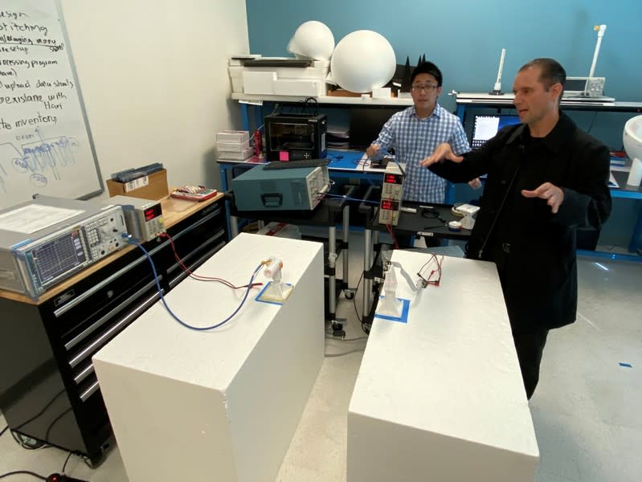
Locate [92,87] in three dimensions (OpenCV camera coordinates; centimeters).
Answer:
(-129, -86, 222)

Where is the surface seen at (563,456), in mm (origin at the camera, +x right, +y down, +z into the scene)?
(1047, 931, 1709)

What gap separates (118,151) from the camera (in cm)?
245

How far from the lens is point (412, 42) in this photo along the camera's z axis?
345cm

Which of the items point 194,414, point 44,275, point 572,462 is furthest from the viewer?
point 572,462

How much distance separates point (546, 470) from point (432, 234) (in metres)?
1.11

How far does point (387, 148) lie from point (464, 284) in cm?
155

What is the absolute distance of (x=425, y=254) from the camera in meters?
1.80

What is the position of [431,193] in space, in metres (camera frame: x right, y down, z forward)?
(0.75, -0.32, 2.67)

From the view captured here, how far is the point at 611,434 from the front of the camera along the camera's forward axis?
1.81 metres

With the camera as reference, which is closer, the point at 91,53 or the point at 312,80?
the point at 91,53

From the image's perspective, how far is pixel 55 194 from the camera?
6.75 feet

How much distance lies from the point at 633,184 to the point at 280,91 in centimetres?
267

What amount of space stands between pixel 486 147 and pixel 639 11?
249cm

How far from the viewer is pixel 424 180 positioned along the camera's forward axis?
2631 mm

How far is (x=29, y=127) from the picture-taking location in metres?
1.88

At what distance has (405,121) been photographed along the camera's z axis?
2.62 meters

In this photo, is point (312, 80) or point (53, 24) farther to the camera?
point (312, 80)

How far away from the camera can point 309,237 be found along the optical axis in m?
3.37

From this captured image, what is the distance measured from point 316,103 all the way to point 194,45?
3.40 ft

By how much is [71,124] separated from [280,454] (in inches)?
76.6

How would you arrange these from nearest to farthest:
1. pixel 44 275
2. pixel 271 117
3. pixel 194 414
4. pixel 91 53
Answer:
pixel 194 414 → pixel 44 275 → pixel 91 53 → pixel 271 117
